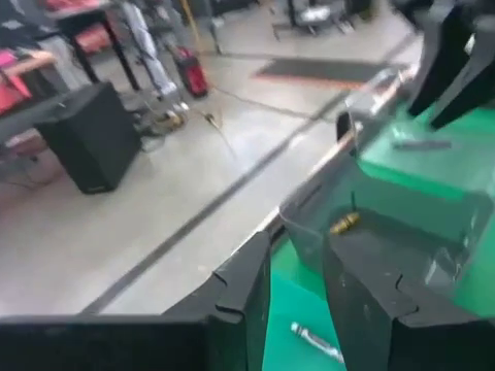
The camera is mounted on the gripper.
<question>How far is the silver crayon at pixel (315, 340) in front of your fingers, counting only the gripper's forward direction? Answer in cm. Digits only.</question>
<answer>16.6</answer>
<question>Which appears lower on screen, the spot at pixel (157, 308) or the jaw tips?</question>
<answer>the spot at pixel (157, 308)</answer>
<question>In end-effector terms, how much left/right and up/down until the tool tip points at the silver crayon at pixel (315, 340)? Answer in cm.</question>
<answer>right: 3.8, down: 20.3</answer>
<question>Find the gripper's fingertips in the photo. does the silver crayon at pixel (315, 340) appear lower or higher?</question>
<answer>lower</answer>
